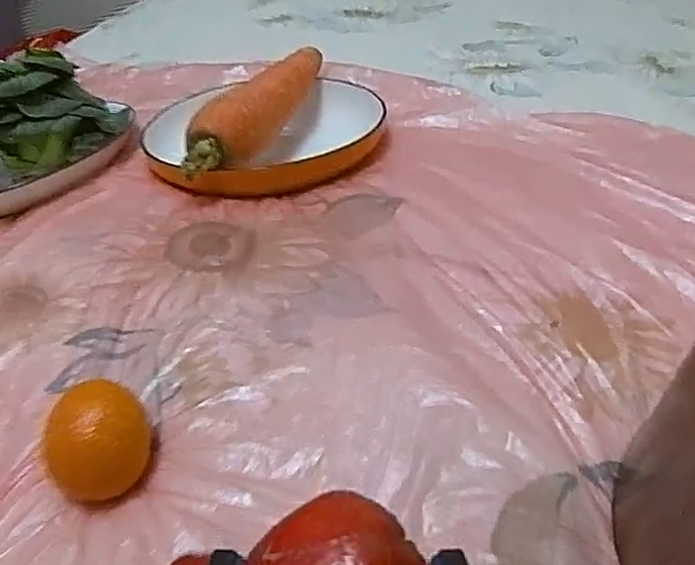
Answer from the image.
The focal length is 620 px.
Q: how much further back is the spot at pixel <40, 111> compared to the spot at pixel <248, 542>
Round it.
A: 8 inches
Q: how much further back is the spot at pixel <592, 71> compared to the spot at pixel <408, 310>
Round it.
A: 11 inches
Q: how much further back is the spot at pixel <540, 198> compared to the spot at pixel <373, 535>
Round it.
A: 10 inches
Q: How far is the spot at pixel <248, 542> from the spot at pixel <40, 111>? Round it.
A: 14 inches
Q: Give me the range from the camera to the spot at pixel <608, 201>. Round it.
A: 14 inches
